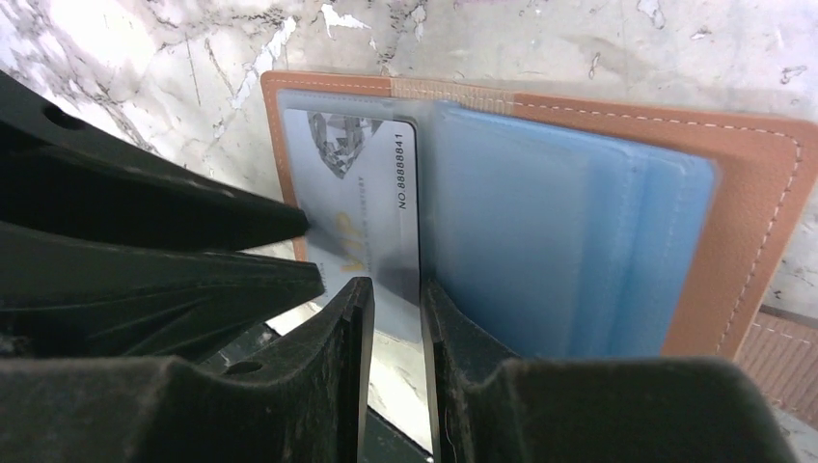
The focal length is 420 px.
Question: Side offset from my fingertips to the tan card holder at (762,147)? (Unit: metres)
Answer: right: 0.074 m

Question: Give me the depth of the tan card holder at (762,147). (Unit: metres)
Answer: 0.081 m

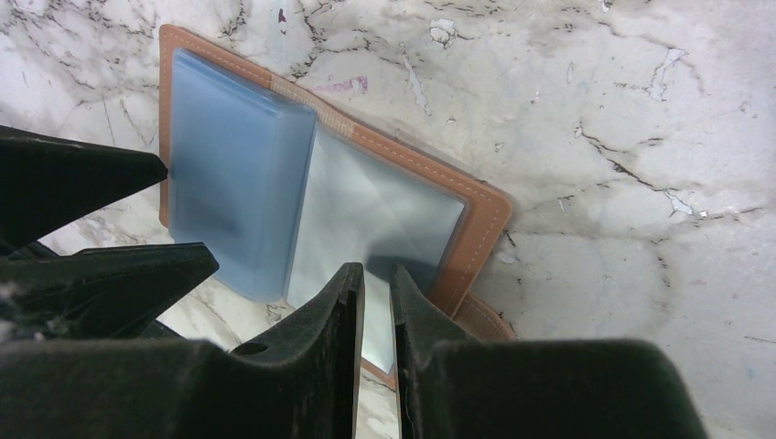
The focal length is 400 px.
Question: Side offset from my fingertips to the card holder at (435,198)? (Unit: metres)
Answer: right: 0.020 m

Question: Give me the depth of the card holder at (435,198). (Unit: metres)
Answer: 0.132 m

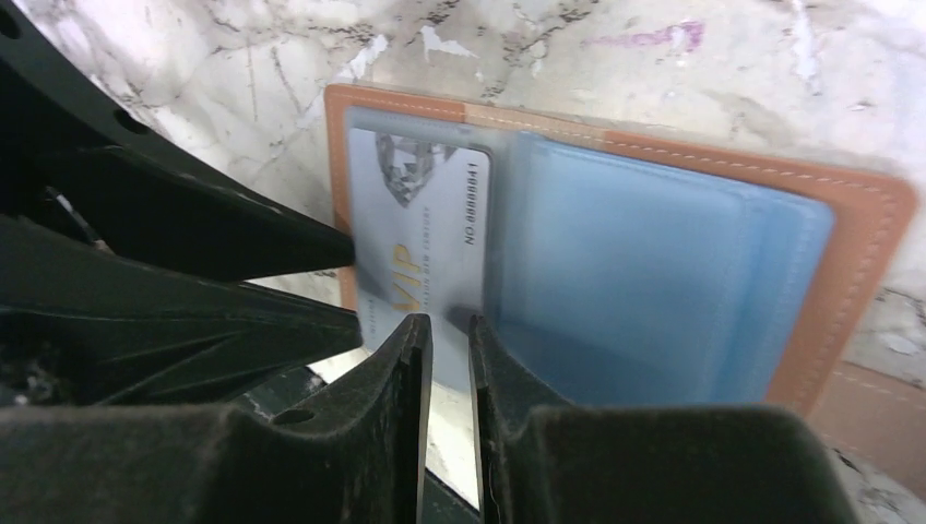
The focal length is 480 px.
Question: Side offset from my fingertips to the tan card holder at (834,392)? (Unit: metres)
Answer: right: 0.089 m

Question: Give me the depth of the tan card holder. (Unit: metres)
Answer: 0.106 m

